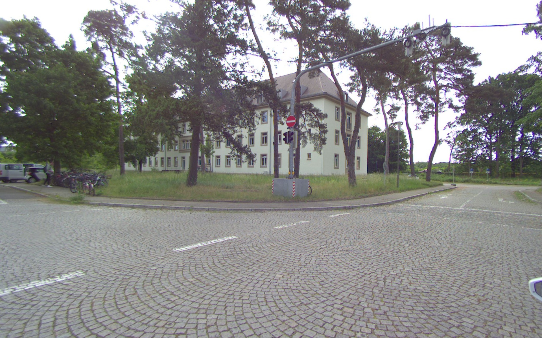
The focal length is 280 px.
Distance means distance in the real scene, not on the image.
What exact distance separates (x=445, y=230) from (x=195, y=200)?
368 inches

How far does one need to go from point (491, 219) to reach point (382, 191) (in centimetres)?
1016

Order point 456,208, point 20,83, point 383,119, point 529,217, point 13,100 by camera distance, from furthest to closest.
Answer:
point 383,119 > point 13,100 > point 20,83 > point 456,208 > point 529,217

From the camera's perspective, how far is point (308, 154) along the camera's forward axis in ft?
133

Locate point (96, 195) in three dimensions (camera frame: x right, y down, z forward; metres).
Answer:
(-8.95, 1.20, 14.06)

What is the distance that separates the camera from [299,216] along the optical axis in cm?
885

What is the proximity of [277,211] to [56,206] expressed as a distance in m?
8.30

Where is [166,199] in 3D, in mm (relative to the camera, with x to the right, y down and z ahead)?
(-4846, 1246, 12602)

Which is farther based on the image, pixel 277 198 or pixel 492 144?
pixel 492 144

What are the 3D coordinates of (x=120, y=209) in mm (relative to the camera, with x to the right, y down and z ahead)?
(-5363, 1321, 9762)

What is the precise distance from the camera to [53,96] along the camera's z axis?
2287 centimetres

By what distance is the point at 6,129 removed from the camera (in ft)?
65.1

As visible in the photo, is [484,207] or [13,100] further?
[13,100]

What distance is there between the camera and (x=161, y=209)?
34.2 ft

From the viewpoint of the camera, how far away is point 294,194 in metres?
13.9

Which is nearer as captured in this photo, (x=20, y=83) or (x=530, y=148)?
(x=20, y=83)

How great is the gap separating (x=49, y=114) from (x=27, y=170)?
8137mm

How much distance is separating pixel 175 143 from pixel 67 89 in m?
42.4

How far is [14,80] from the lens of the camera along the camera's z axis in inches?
745

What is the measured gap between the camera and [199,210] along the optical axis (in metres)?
9.85

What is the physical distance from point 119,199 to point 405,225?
37.7ft

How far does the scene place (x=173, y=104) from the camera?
13245 mm

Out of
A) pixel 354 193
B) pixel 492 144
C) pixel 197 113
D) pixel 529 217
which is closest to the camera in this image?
pixel 529 217
